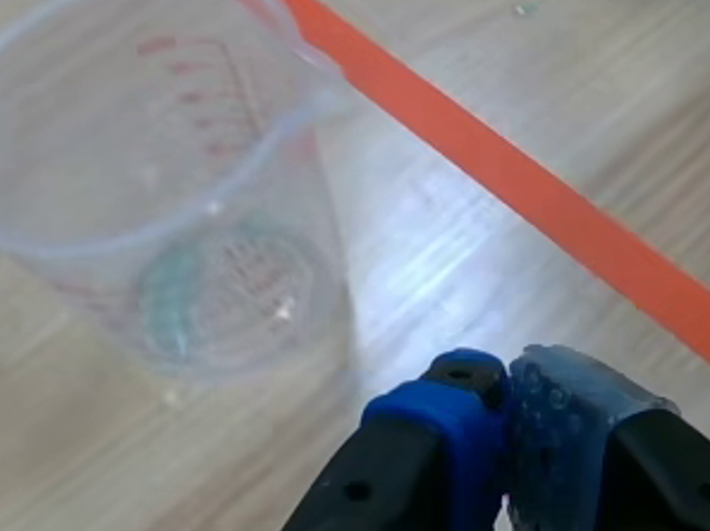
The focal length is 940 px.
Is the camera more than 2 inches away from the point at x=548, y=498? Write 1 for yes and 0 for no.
1
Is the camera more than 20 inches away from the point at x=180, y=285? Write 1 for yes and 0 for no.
0
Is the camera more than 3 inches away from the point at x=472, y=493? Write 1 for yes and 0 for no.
1
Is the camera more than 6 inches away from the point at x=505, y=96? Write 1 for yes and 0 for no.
1
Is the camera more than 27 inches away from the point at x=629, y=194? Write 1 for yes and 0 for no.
0
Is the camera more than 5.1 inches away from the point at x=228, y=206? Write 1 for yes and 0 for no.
1
